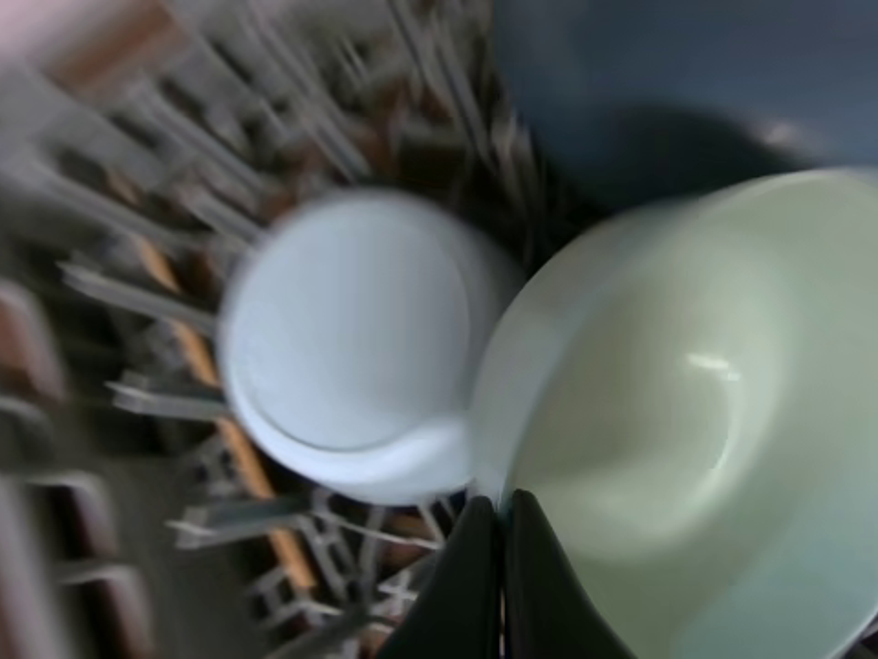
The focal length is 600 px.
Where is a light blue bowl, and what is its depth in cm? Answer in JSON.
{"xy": [357, 357], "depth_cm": 19.1}
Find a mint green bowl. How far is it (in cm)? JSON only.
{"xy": [769, 403], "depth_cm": 15.1}
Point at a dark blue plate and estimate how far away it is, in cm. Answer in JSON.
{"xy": [769, 74], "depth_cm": 16.6}
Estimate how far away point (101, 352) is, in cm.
28.4
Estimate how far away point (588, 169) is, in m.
0.20
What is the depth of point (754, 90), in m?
0.17
